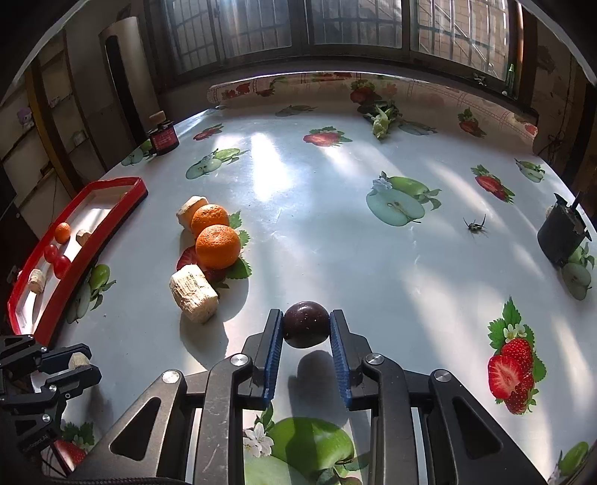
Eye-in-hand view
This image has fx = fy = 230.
What is the distance between the camera and the point at [478, 371], in mm? Just the number.
107
Find the distance between the point at [462, 252] and the camera. [mm] Just the number.
169
Now determine: the point at [467, 309] or the point at [377, 90], which is farther from the camera?
point at [377, 90]
Camera-wise, the point at [364, 146] or the point at [275, 221], which is closer?
point at [275, 221]
So how far away from us is the point at [258, 391] in this picture, in mm? Just the number.
65
